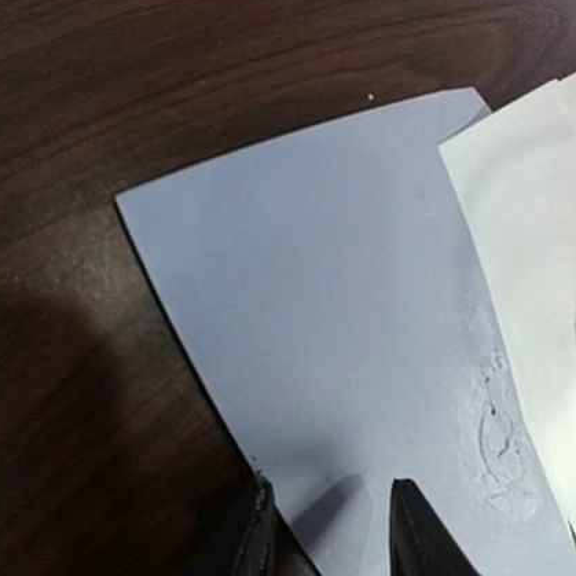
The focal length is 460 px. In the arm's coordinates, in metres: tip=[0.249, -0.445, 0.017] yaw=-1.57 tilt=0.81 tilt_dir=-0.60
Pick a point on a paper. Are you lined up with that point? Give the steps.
Paper: at (560, 222)
Going straight down, the gripper lands at: (312, 491)
Gap right in the image ≈ 0.090 m
Gap up in the image ≈ 0.076 m
Image right, in the arm's axes = (cos(yaw), sin(yaw)) = (cos(-1.57), sin(-1.57)) = (0.001, -1.000)
Image up, in the arm's axes = (-sin(yaw), cos(yaw)) = (1.000, 0.001)
Move = gap right * image right + gap up * image up = 0.090 * (0.001, -1.000) + 0.076 * (1.000, 0.001) = (0.076, -0.090) m
Goal = tip + move = (0.249, -0.445) + (0.076, -0.090) = (0.325, -0.535) m
Length of the move = sqrt(0.076^2 + (-0.090)^2) = 0.118 m
Lined up (within 0.02 m)? 0.118 >= 0.02, so no
